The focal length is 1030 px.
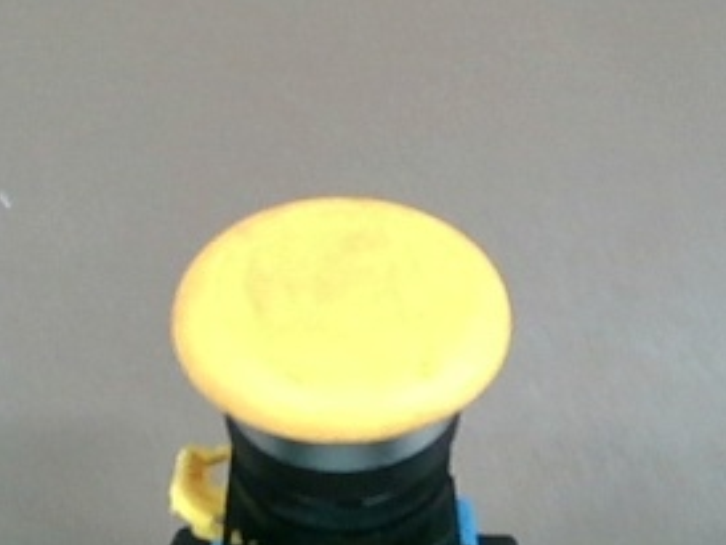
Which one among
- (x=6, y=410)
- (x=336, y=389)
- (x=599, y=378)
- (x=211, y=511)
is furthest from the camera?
(x=599, y=378)

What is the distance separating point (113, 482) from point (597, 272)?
0.552 feet

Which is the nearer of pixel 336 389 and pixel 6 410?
pixel 336 389

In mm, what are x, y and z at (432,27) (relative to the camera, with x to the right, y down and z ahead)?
(24, -84, 352)

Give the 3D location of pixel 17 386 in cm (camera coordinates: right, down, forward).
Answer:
(-10.3, 3.4, 31.3)

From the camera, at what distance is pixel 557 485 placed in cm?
32.9

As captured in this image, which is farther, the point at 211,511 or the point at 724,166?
the point at 724,166

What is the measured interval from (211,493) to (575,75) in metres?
0.250

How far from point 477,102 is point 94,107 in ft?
0.413

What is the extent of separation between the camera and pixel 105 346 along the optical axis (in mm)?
319

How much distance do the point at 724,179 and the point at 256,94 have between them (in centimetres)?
16.5

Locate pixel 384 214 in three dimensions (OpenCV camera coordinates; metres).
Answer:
(0.003, -0.007, 0.131)

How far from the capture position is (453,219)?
34.1 centimetres

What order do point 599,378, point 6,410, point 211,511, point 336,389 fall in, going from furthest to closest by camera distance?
point 599,378 → point 6,410 → point 211,511 → point 336,389

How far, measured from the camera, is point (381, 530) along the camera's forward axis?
5.21 inches

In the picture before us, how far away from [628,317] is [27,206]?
197 millimetres

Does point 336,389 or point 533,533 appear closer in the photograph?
point 336,389

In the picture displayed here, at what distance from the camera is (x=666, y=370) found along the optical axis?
1.119 feet

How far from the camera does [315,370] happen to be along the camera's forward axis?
11.5cm

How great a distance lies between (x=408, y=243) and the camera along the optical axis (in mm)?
128

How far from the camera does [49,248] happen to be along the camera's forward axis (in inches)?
12.68

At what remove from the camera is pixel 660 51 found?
1.188ft

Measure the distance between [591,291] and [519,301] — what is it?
0.025m
